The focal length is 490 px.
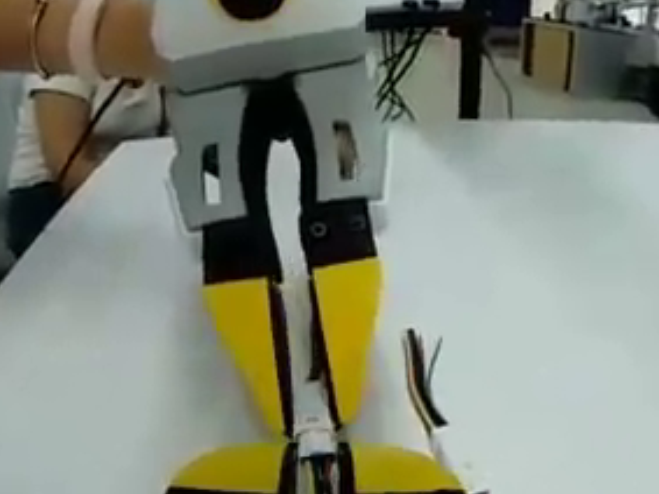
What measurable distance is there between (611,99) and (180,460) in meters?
5.560

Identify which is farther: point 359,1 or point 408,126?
point 408,126

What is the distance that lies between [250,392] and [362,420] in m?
0.051

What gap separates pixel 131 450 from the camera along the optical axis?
0.570ft

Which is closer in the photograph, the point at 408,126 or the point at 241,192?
the point at 241,192

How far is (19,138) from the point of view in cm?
81.0

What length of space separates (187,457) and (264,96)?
0.146 m

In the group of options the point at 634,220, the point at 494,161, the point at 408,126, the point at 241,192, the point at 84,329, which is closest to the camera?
the point at 241,192

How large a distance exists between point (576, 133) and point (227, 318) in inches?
22.33

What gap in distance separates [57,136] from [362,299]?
0.806m

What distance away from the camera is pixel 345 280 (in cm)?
14.8

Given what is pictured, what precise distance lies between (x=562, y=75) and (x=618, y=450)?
5293 millimetres

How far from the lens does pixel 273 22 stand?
15.4cm

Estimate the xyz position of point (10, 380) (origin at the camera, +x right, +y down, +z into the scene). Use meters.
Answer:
(-0.158, 0.069, 0.202)

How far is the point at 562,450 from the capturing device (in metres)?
0.168

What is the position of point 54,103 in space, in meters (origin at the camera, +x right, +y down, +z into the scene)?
(-0.480, -0.249, 0.740)

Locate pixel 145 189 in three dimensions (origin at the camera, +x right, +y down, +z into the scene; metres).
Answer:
(-0.164, -0.050, 0.415)

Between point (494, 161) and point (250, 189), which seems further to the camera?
point (494, 161)

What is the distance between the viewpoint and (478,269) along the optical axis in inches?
11.43

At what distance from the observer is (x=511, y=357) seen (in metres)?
0.220

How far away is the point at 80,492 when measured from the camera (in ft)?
0.501

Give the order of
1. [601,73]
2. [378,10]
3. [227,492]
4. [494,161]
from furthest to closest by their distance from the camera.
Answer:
1. [601,73]
2. [378,10]
3. [494,161]
4. [227,492]

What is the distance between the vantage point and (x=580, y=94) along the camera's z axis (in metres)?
4.499
